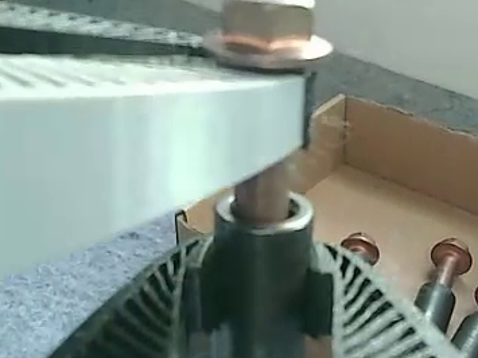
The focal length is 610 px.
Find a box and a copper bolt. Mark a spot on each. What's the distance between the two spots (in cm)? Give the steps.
Box: pixel (387, 174), depth ≈ 38.8 cm
Copper bolt: pixel (360, 238), depth ≈ 31.2 cm
Gap in the image plane ≈ 3.8 cm
Depth gap = 38.8 - 31.2 = 7.6 cm
Distance = √(gap in the image plane² + depth gap²) = √(3.8² + 7.6²) = 8.5 cm
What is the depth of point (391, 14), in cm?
52.2
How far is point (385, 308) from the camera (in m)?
0.102
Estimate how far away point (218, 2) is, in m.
0.656
